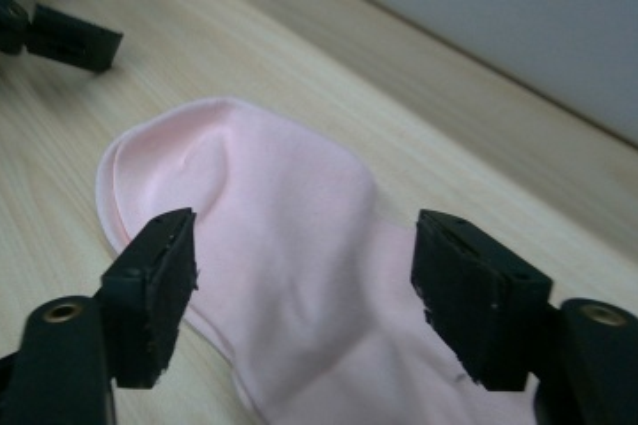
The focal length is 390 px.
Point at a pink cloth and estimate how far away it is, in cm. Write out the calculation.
Location: (305, 305)
Edges: (230, 360), (391, 224)
Size in pixels = sqrt((391 - 230)**2 + (360 - 224)**2) = 211 px
Physical size ~ 8.0 cm
Depth = focal length * physical size / size in pixels = 390 * 8.0 / 211 = 14.8 cm
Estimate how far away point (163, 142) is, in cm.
18.3
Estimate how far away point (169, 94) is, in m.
0.196
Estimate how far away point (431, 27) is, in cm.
18.5
